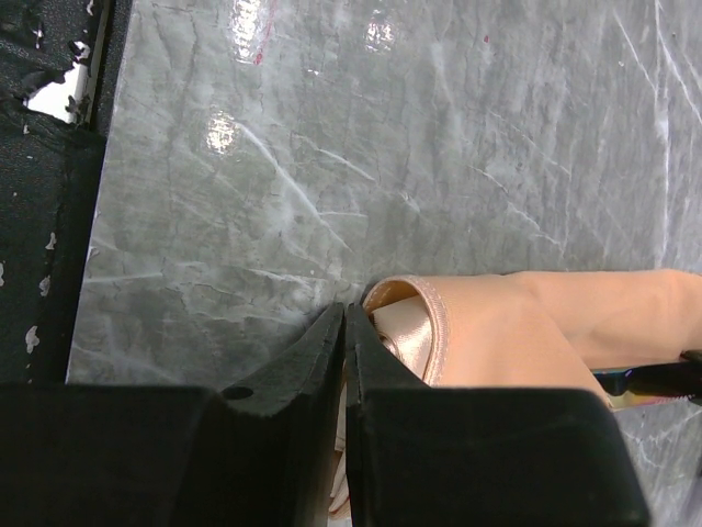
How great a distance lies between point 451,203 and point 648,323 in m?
0.14

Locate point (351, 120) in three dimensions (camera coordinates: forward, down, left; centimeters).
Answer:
(13.9, -4.6, 0.2)

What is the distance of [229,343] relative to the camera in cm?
13.4

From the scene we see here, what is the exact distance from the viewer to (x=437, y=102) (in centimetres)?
15.6

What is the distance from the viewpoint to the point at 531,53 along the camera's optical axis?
6.90 inches

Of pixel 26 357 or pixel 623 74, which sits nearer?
pixel 26 357

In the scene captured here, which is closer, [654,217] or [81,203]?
[81,203]

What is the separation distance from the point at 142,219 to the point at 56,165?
2.2cm

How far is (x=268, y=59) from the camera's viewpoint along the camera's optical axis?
0.12m

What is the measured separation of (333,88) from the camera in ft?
0.44

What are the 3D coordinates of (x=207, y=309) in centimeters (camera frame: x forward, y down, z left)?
(12.8, 1.4, 4.5)

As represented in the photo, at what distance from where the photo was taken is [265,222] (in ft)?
0.43

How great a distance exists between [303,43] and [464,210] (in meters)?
0.09

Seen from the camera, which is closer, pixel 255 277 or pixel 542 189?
pixel 255 277

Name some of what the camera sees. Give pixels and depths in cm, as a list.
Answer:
- napkin (514,329): 16.8 cm

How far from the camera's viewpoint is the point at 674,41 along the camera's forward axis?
0.751 feet

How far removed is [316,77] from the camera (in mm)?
130

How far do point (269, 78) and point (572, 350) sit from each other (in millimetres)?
160
